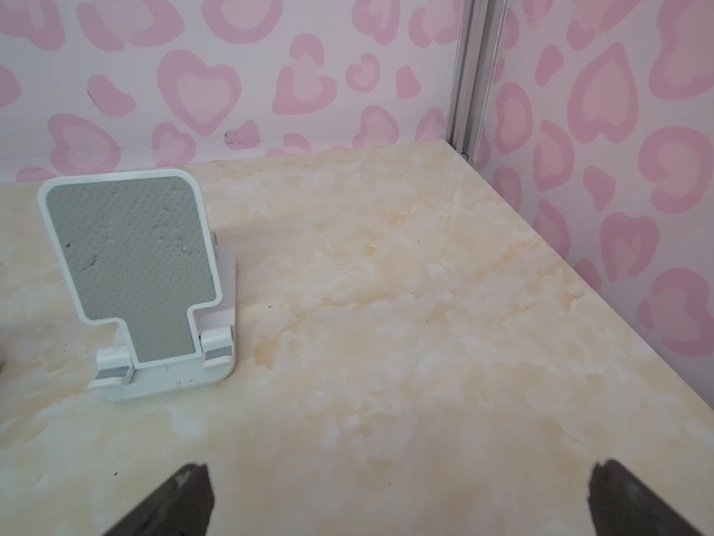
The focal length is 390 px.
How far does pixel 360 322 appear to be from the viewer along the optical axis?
10.25 inches

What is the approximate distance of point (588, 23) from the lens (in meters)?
0.311

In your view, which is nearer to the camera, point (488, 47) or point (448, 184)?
point (448, 184)

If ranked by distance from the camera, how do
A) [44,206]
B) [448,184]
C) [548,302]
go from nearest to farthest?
[44,206], [548,302], [448,184]

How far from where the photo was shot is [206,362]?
8.53 inches

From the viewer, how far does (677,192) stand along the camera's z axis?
26.6 cm

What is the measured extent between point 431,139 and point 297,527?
1.437 ft

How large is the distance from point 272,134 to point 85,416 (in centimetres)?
31.9

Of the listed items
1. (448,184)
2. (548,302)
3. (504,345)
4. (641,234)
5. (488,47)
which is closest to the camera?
(504,345)

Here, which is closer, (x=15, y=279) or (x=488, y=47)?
(x=15, y=279)

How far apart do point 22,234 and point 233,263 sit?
165mm

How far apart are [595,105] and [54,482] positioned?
1.406 feet

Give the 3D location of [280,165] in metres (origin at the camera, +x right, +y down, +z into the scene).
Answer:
(-0.076, -0.100, 0.414)

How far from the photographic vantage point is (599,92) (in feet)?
1.025

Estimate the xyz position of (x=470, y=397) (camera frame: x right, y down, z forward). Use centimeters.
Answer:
(6.6, 6.9, 22.1)

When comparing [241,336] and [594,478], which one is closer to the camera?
[594,478]

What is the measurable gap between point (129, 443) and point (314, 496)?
9.5cm

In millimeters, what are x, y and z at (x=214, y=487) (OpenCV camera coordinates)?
(-64, 94, 190)

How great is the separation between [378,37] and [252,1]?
128 millimetres

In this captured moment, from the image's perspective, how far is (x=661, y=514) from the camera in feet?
0.226

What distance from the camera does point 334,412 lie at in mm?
215

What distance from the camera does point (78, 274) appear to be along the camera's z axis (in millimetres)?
201

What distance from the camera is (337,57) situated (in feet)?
1.372
